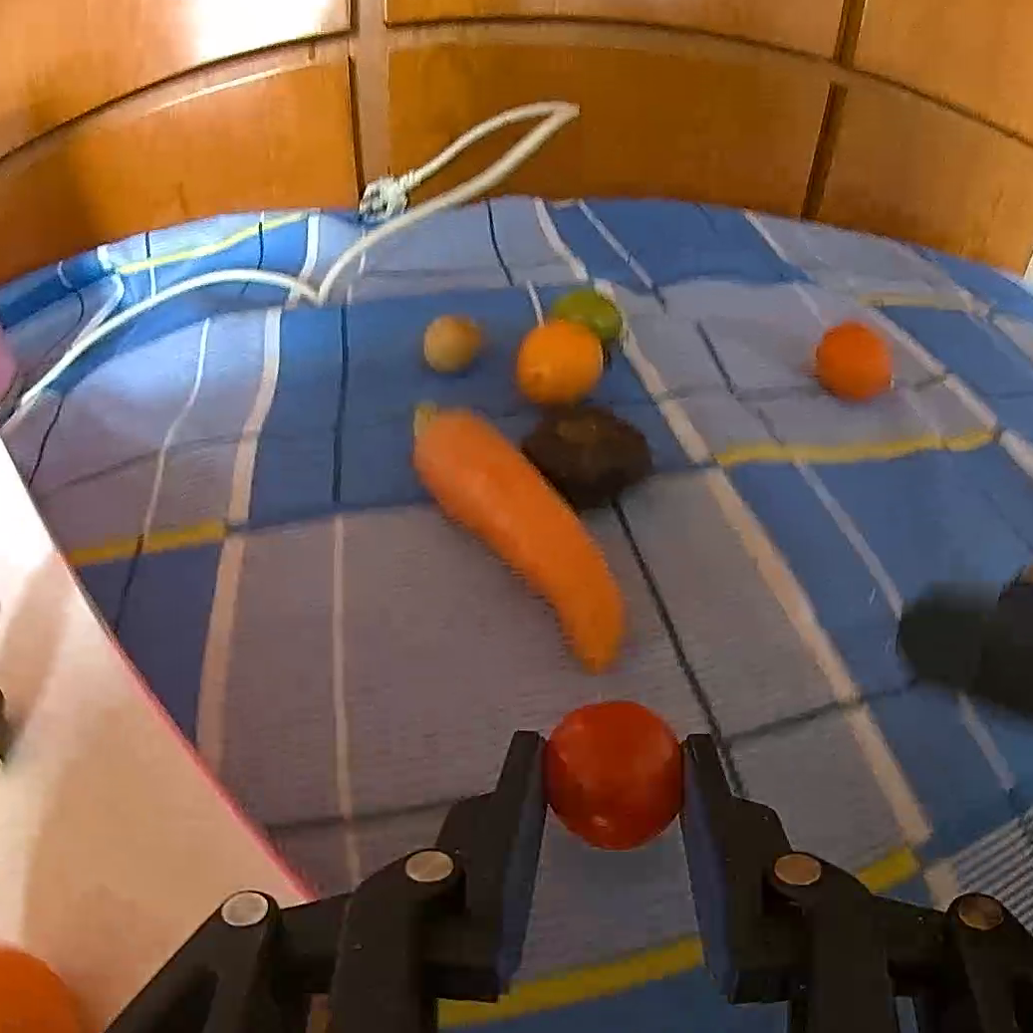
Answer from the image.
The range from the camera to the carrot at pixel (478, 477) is 178 mm.
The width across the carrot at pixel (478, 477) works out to 25 mm.
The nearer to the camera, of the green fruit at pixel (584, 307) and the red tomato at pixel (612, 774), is the red tomato.
